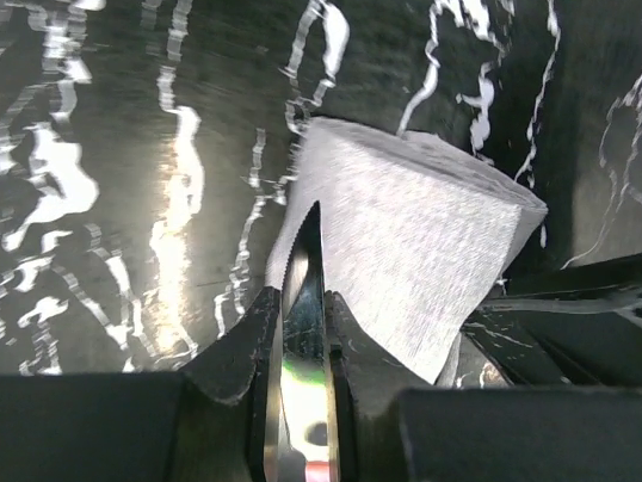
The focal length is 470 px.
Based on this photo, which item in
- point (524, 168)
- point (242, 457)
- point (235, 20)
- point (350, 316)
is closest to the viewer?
point (242, 457)

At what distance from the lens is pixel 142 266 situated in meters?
0.212

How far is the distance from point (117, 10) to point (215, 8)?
38mm

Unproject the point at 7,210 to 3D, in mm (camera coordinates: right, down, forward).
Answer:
(-137, -13, 200)

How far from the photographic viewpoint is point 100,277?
0.211 meters

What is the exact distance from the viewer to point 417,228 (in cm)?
18.2

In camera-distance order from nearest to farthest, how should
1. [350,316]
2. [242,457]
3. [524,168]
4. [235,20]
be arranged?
1. [242,457]
2. [350,316]
3. [235,20]
4. [524,168]

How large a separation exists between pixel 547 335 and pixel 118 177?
0.182 m

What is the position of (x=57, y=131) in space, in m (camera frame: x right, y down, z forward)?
(-0.111, -0.046, 0.192)

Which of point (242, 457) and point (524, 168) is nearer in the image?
point (242, 457)

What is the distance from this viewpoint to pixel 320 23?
18.9 cm

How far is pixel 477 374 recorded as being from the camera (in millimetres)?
241

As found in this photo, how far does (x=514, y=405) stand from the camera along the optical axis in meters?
0.034

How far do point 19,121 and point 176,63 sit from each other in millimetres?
70

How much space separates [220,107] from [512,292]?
0.156 meters

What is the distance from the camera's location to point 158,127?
7.68 inches

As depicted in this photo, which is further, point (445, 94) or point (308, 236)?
point (445, 94)

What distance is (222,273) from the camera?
0.707 feet

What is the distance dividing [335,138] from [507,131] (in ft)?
0.271

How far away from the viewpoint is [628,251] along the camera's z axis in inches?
9.01

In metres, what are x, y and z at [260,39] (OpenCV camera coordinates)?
(-0.025, -0.082, 0.189)

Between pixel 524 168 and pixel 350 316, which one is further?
pixel 524 168
